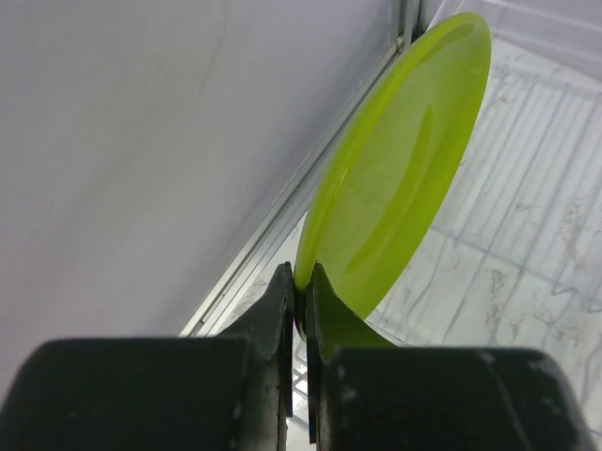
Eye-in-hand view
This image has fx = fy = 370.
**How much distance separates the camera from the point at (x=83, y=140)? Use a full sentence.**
Measured from the camera, the point at (x=83, y=140) is 20.6 cm away.

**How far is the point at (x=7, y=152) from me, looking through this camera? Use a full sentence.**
The point at (x=7, y=152) appears at a camera distance of 17.7 cm.

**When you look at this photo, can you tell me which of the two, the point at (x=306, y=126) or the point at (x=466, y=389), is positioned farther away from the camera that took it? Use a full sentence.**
Of the pair the point at (x=306, y=126) and the point at (x=466, y=389), the one farther out is the point at (x=306, y=126).

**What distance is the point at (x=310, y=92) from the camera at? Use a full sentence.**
The camera sees the point at (x=310, y=92) at a depth of 37.8 cm.

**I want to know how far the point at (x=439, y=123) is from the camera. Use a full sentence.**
Along the camera's viewing axis, the point at (x=439, y=123) is 19.1 cm out.

